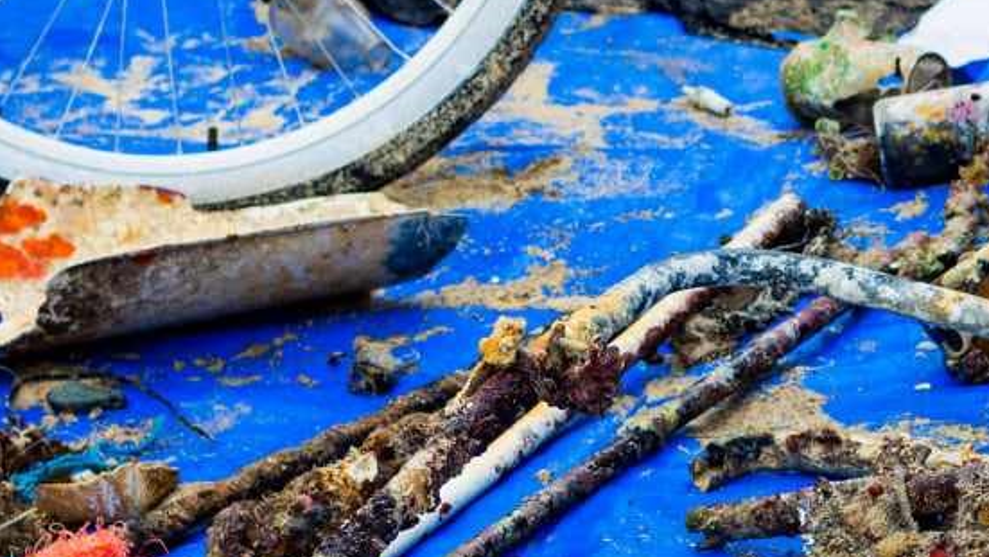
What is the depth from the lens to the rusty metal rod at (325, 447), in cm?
318.6
